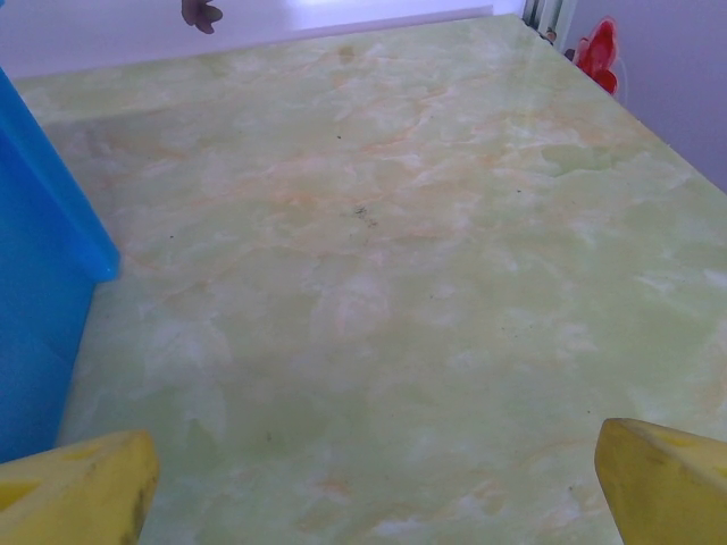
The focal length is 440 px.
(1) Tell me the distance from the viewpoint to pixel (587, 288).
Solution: 7.6 in
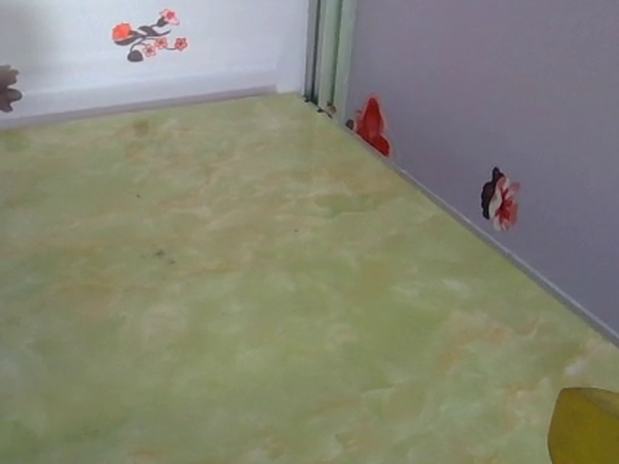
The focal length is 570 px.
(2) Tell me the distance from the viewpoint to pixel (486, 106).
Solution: 17.0 in
